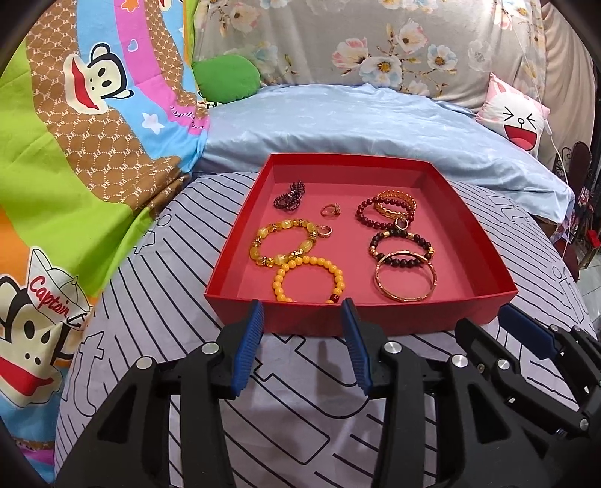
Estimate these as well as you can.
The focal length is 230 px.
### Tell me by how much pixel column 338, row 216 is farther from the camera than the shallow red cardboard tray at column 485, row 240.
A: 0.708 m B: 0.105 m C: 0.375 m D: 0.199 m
B

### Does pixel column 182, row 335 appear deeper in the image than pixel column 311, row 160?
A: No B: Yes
A

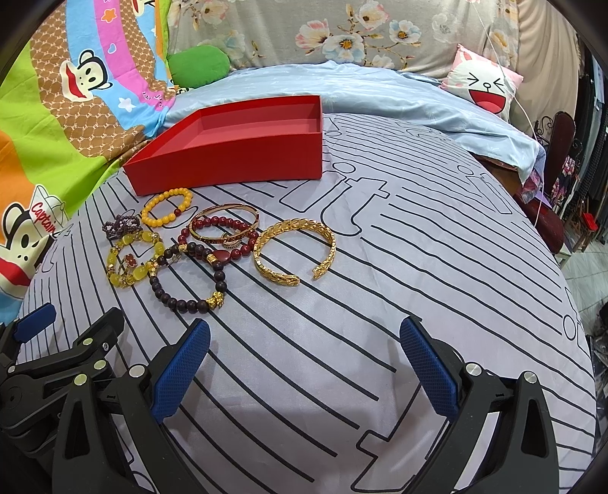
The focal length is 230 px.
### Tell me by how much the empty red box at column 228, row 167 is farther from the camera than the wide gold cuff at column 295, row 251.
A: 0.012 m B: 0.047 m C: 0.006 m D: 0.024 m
B

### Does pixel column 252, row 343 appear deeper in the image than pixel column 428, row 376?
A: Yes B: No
A

